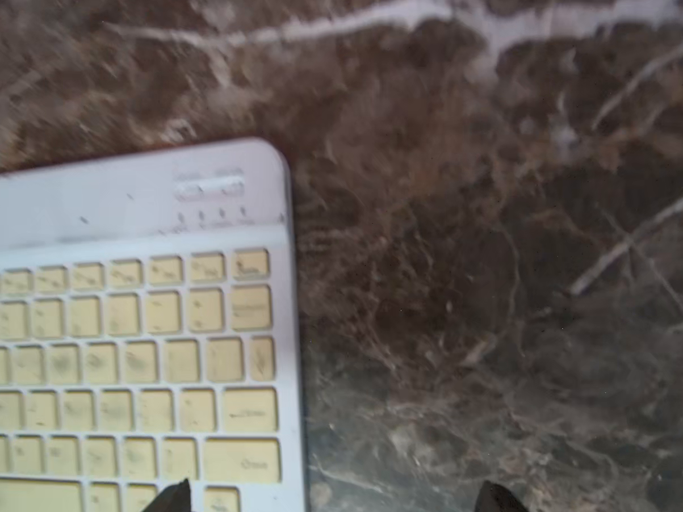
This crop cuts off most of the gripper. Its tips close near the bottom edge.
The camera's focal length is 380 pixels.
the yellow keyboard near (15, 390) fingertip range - 14 centimeters
